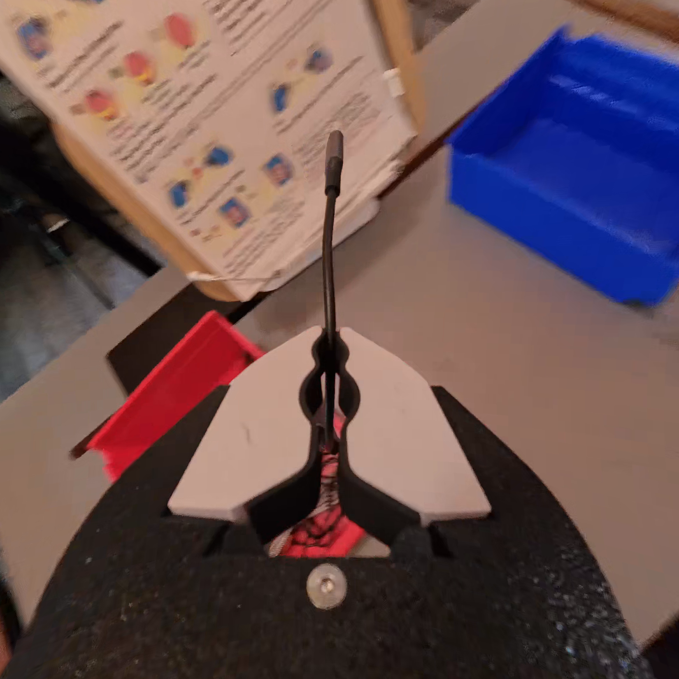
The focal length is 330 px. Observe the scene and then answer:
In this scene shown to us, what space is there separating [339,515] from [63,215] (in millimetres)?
711

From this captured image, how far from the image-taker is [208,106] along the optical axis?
1.005 feet

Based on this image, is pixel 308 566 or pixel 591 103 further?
pixel 591 103

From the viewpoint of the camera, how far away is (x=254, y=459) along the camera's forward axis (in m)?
0.071

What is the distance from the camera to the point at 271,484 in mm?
65

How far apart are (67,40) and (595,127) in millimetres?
597

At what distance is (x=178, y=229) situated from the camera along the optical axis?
0.332 metres

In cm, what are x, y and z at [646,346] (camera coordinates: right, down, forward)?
(36.1, 1.1, 40.1)

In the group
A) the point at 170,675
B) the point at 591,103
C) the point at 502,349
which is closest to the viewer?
the point at 170,675

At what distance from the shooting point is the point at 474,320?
0.446 meters

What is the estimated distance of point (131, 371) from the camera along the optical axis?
50.7 centimetres

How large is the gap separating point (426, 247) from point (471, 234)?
0.211 feet

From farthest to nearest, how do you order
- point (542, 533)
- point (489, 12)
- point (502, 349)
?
1. point (489, 12)
2. point (502, 349)
3. point (542, 533)

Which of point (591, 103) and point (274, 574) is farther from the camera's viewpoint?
point (591, 103)

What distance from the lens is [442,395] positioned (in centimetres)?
9.1

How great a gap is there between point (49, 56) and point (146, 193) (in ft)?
0.327

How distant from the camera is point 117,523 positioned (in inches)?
2.26

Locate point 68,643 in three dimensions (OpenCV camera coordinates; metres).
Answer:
(-0.038, 0.042, 0.042)

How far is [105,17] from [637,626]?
70.4 cm

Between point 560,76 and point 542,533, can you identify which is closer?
point 542,533

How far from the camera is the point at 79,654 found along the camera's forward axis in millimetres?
39

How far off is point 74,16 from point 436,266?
422mm

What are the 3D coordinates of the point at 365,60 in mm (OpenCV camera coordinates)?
(26, -283, 359)
